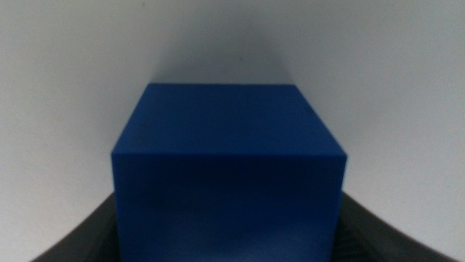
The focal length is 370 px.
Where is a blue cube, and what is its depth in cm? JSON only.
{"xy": [229, 155], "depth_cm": 8.4}
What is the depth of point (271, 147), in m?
0.088
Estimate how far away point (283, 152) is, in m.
0.086
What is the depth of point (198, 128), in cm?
9.7
